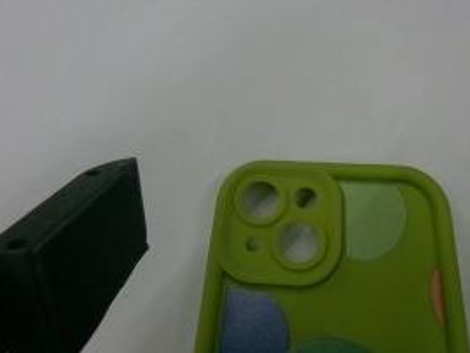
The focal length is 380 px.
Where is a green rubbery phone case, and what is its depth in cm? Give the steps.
Location: (332, 276)
Edges: (208, 257), (455, 257)
Size in pixels = 455 - 208 = 247 px
Actual size ≈ 7.5 cm
Depth = focal length × actual size / size in pixels = 380 × 7.5 / 247 = 11.5 cm
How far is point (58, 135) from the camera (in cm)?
15.5
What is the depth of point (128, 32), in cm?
18.1
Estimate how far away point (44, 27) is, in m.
0.185
